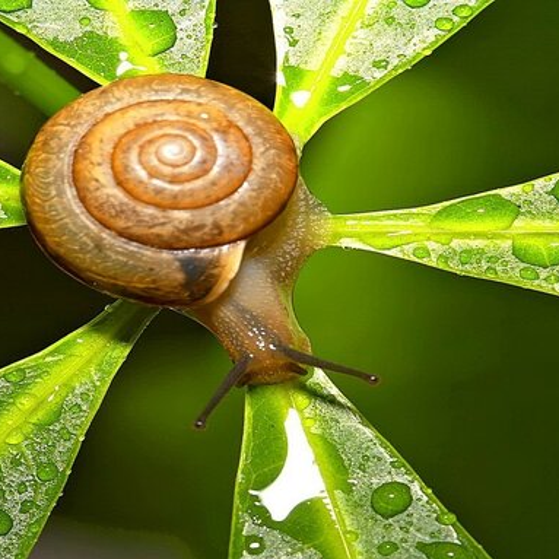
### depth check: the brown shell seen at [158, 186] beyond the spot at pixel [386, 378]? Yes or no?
No

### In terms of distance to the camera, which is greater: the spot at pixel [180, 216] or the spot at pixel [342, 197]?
The spot at pixel [342, 197]

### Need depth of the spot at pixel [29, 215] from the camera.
0.098 metres

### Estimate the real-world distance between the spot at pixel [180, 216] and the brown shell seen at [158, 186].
0.002 metres

